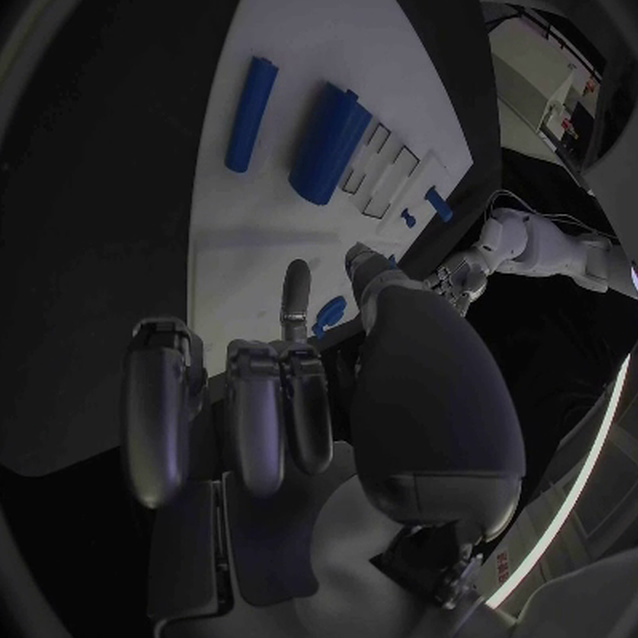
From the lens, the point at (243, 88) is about 3.1in away.
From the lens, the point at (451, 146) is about 8.6in away.
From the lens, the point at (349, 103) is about 3.9in away.
